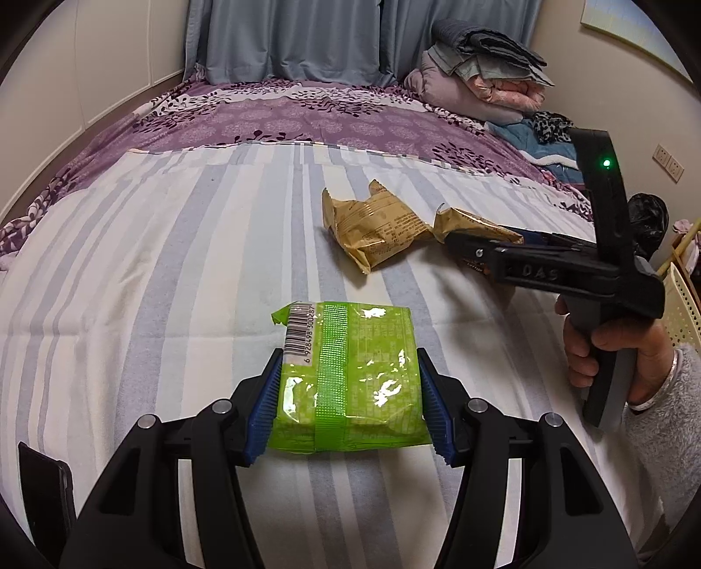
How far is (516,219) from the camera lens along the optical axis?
0.326m

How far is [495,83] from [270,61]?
106.7cm

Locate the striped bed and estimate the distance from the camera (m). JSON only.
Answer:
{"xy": [154, 263], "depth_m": 0.186}

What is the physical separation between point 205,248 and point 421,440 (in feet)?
0.689

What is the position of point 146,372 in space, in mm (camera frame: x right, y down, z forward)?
(-128, 55, 131)

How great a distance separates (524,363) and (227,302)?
22.8 cm

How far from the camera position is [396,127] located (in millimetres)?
705

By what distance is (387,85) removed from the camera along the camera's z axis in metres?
1.083

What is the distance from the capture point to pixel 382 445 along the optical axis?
0.093 m

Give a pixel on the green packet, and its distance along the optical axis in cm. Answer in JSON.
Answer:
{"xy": [346, 372], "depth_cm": 10.0}

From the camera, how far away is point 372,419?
8.9cm

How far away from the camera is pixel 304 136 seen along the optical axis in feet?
1.795

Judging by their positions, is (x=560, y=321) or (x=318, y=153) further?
(x=318, y=153)

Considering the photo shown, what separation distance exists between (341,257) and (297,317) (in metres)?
0.110

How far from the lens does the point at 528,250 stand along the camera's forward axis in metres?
0.133

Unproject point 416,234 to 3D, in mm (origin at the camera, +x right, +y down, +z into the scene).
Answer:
(56, -43, 212)

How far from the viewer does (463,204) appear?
31.7 cm

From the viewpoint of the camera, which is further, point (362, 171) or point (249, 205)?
point (362, 171)

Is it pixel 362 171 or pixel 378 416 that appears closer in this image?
pixel 378 416
